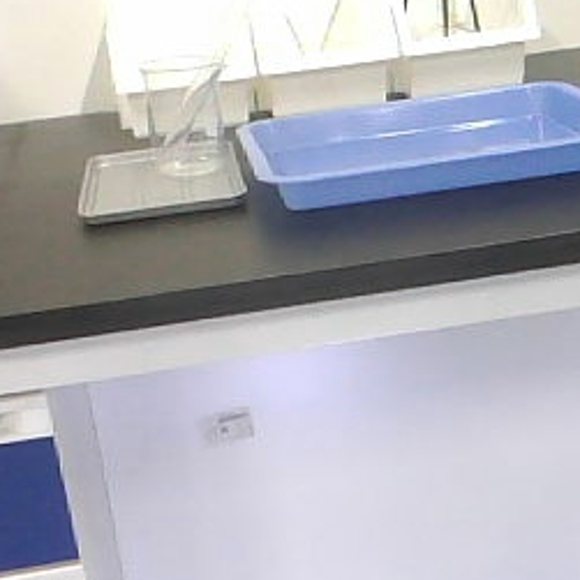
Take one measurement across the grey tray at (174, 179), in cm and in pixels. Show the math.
Real size: about 14.7 cm
Edges: (81, 191), (240, 172)
Size in the image = sqrt((240 - 81)^2 + (191 - 172)^2) = 160 px
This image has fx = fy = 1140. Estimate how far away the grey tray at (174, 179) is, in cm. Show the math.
Distance = focal length * real size / size in the image = 1140 * 14.7 / 160 = 104.7 cm
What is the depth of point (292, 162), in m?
1.08
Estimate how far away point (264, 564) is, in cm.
132.0
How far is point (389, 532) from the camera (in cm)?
132.4
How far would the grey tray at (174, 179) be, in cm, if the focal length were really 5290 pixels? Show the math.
Distance = focal length * real size / size in the image = 5290 * 14.7 / 160 = 486.0 cm
